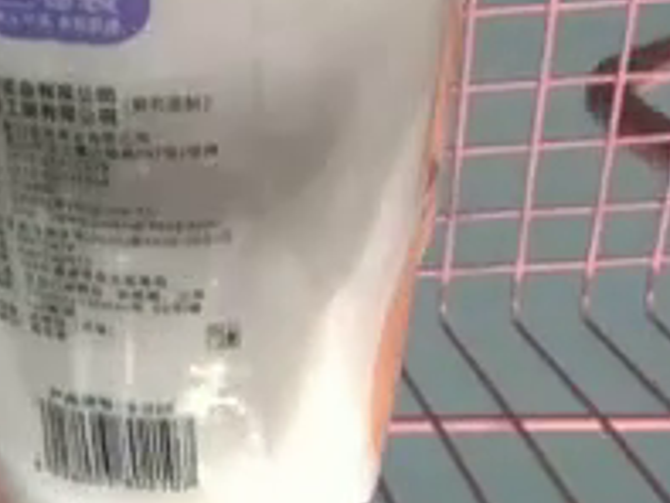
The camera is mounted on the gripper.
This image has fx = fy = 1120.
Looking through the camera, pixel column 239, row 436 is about 17.4 cm away.
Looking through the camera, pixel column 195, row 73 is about 14.3 cm away.
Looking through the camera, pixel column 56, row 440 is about 17.5 cm away.
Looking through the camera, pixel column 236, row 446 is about 17.6 cm away.
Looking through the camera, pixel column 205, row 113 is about 14.6 cm away.
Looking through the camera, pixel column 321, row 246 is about 16.5 cm away.
